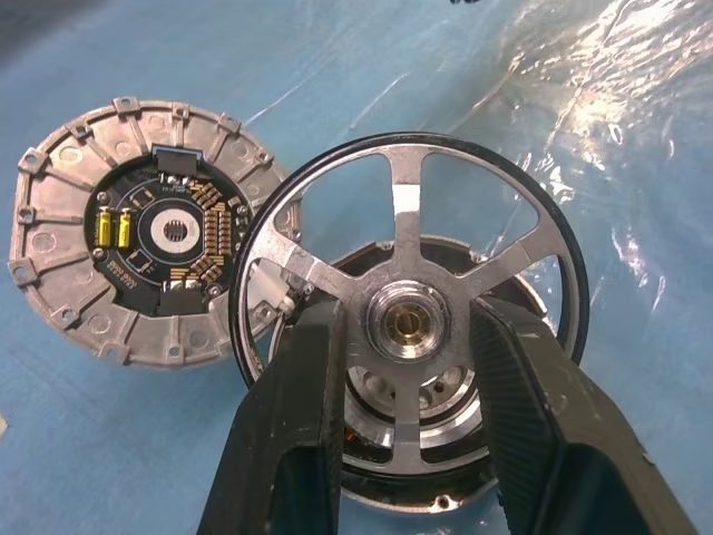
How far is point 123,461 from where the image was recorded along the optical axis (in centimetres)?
17.0

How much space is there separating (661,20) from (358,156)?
1.016ft

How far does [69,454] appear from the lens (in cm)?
17.2

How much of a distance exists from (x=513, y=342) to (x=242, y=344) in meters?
0.07

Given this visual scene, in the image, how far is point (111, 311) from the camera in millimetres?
128

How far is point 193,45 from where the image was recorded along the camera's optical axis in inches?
13.19

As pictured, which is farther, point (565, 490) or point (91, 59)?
point (91, 59)

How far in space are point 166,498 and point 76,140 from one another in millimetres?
132

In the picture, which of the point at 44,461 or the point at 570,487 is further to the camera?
the point at 44,461

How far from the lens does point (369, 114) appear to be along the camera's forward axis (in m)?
0.27

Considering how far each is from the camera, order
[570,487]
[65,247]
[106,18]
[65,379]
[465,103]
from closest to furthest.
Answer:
1. [570,487]
2. [65,247]
3. [65,379]
4. [465,103]
5. [106,18]

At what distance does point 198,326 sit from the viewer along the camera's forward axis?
0.443ft

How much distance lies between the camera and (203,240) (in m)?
0.15

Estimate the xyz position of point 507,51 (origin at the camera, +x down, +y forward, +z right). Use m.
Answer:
(-0.146, 0.289, 0.100)

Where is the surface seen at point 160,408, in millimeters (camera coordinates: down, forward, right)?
(57, 177, -81)

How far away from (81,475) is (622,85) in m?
0.34

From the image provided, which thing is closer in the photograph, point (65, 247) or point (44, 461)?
point (65, 247)

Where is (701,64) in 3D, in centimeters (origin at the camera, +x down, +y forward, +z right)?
(-12.4, 25.8, 20.6)

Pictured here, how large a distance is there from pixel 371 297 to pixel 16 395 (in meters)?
0.18

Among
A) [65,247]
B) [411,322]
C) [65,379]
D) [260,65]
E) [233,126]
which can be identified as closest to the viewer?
[411,322]

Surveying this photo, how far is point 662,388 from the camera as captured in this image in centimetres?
18.3

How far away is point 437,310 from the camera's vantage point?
0.10 meters

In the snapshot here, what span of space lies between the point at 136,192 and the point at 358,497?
0.372 feet
